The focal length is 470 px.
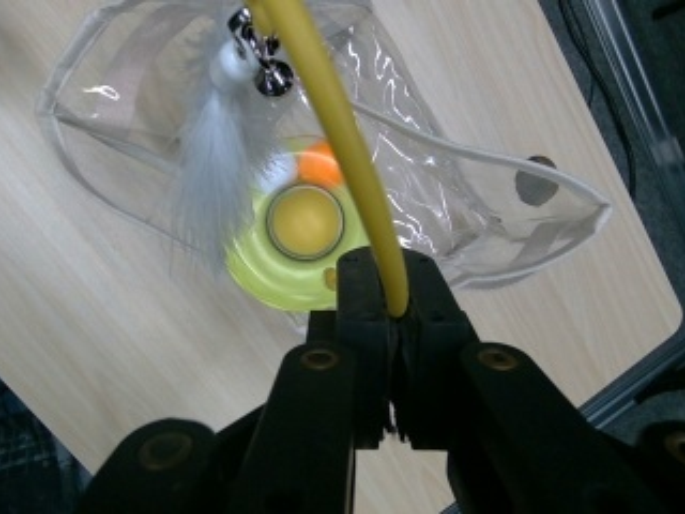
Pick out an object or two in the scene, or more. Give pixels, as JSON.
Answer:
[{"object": "yellow-green toy", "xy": [302, 243]}]

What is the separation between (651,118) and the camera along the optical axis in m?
1.17

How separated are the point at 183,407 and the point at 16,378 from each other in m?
0.14

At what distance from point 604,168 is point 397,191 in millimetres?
226

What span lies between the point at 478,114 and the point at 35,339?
0.45 m

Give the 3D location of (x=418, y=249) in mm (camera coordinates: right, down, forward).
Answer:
(75, -7, 458)

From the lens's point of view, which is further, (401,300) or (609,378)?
(609,378)

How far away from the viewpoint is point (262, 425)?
6.0cm

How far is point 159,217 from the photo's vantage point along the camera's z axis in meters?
0.41

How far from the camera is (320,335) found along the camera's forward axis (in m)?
0.09

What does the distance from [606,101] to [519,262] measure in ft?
3.56

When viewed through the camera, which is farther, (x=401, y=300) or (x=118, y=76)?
(x=118, y=76)

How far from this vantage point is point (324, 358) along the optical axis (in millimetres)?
75

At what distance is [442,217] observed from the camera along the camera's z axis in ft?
1.50

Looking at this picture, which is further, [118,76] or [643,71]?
[643,71]

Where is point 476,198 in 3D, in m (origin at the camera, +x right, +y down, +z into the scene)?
(0.132, -0.058, 0.461)

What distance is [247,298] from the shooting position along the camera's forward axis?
0.43 meters

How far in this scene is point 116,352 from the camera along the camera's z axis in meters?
0.42
